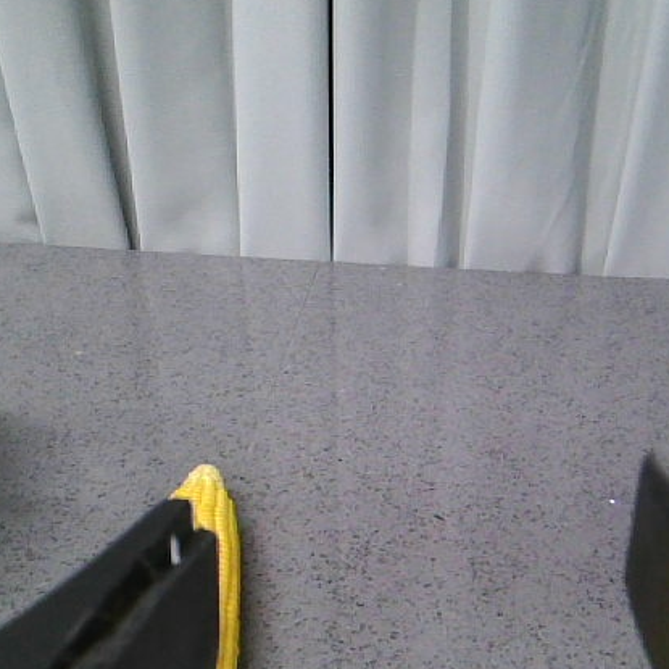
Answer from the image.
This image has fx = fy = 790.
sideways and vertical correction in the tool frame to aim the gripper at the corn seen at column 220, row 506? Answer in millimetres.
left: 99 millimetres / down: 158 millimetres
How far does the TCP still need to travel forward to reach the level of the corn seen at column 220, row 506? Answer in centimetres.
25.4 centimetres
